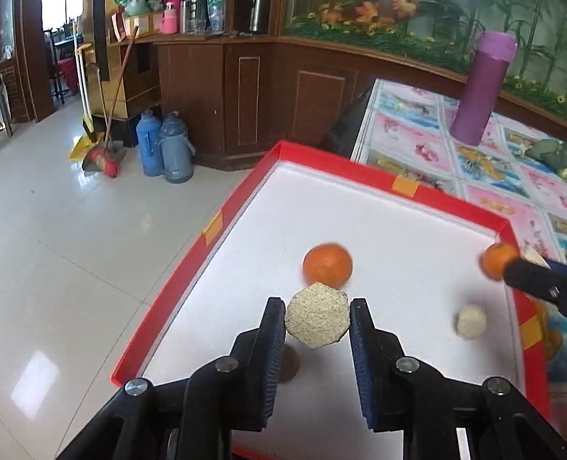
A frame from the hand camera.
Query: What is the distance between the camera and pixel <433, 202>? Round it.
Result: The estimated depth of pixel <433, 202> from the camera is 29 cm.
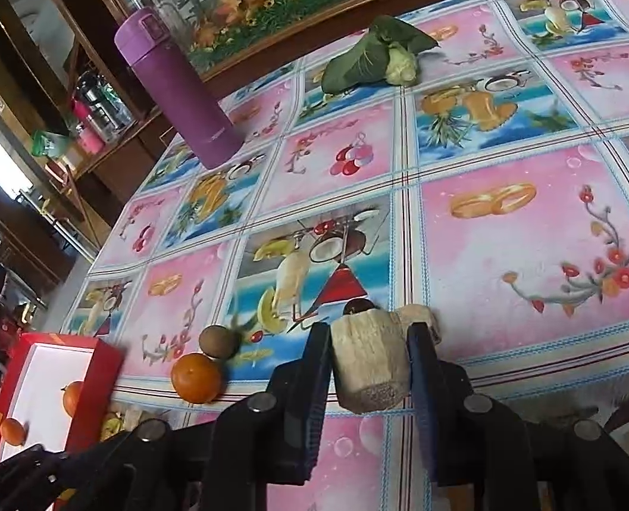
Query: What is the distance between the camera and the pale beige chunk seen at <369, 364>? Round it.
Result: The estimated depth of the pale beige chunk seen at <369, 364> from the camera is 10 cm.
